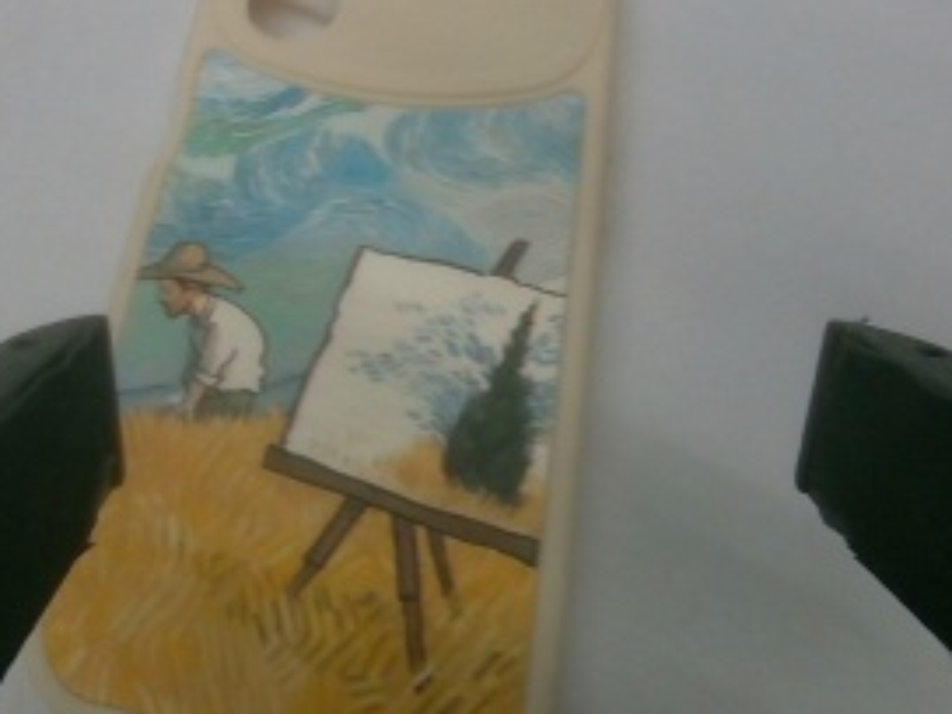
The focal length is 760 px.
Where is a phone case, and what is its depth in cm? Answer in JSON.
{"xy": [320, 572], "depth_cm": 11.3}
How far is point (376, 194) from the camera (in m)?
0.133
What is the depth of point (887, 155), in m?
0.145
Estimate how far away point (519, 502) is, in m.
0.115
